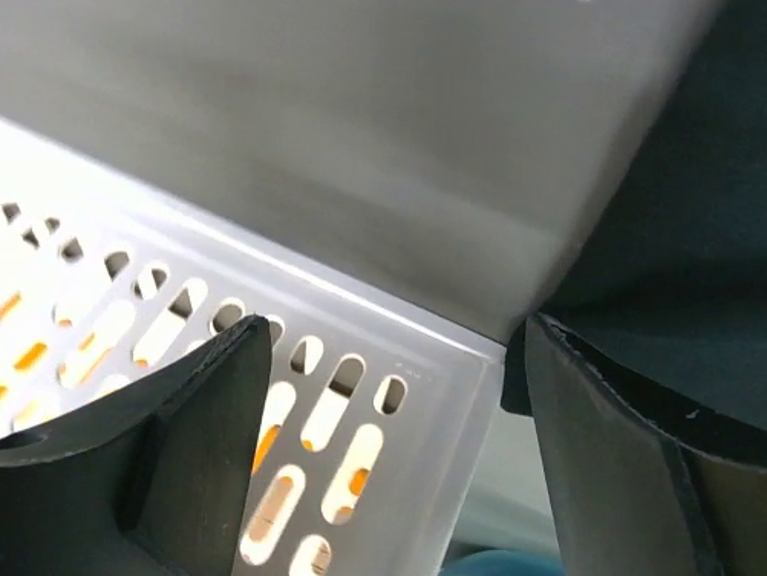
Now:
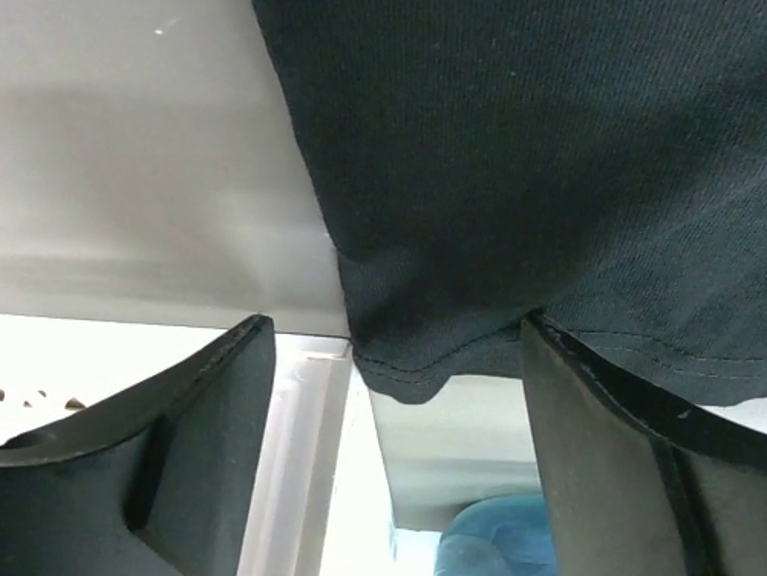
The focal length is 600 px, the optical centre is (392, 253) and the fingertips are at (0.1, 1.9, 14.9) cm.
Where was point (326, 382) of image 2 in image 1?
[479, 383]
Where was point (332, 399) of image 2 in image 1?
[482, 400]
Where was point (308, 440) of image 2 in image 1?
[452, 430]
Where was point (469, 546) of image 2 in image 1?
out of view
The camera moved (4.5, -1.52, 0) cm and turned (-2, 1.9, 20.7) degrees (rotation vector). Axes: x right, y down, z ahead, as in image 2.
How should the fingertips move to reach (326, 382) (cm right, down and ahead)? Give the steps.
Same point in image 1: (479, 383)
Lens distortion: small
Corrected for the turn = (479, 383) rotated by (2, -1.9, -20.7) degrees = (495, 326)
Parallax in x = 495 - 326 = 169 px
Pixels from centre = 495 - 392 = 103 px
Depth = (focal length * move right - pixels from centre * move ahead) / parallax = (600 * 4.5 - 103 * 0) / 169 = (2700 - 0) / 169 = 2700 / 169 = 16.0 cm
Right of the camera = (x - centre x) * depth / focal length = (326 - 392) * 16.0 / 600 = -1.8 cm
Down from the camera = (y - centre y) * depth / focal length = (382 - 253) * 16.0 / 600 = 3.4 cm
Offset = (right, down, depth) - fingertips = (-1.8, 3.4, 16.0) - (0.1, 1.9, 14.9) = (-1.9, 1.5, 1.1) cm
Between the fingers? maybe
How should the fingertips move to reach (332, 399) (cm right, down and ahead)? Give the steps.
Same point in image 1: (482, 400)
Lens distortion: small
Corrected for the turn = (482, 400) rotated by (2, -1.9, -20.7) degrees = (503, 341)
Parallax in x = 503 - 332 = 171 px
Pixels from centre = 503 - 392 = 111 px
Depth = (focal length * move right - pixels from centre * move ahead) / parallax = (600 * 4.5 - 111 * 0) / 171 = (2700 - 0) / 171 = 2700 / 171 = 15.8 cm
Right of the camera = (x - centre x) * depth / focal length = (332 - 392) * 15.8 / 600 = -1.6 cm
Down from the camera = (y - centre y) * depth / focal length = (399 - 253) * 15.8 / 600 = 3.8 cm
Offset = (right, down, depth) - fingertips = (-1.6, 3.8, 15.8) - (0.1, 1.9, 14.9) = (-1.7, 1.9, 0.9) cm
Between the fingers? no
